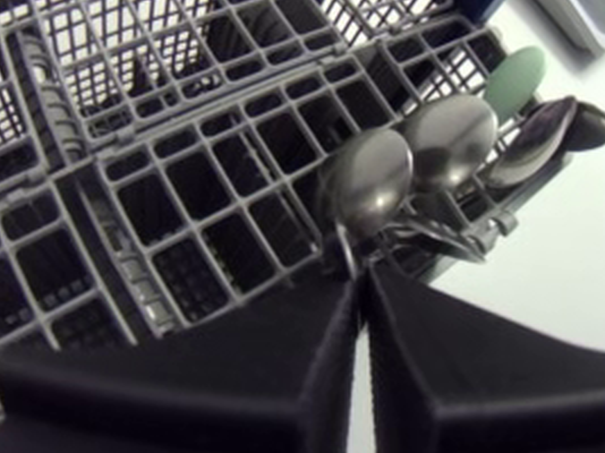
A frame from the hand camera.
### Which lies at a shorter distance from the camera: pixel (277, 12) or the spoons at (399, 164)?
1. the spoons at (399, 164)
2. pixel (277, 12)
1

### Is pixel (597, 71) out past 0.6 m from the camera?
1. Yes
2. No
2

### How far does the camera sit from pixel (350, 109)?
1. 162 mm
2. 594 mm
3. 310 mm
1

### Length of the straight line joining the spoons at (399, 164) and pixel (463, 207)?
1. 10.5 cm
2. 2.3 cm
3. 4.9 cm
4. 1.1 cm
3

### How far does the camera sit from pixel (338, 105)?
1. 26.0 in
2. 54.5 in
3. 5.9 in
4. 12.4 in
3

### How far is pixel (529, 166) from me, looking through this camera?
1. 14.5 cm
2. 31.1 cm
1

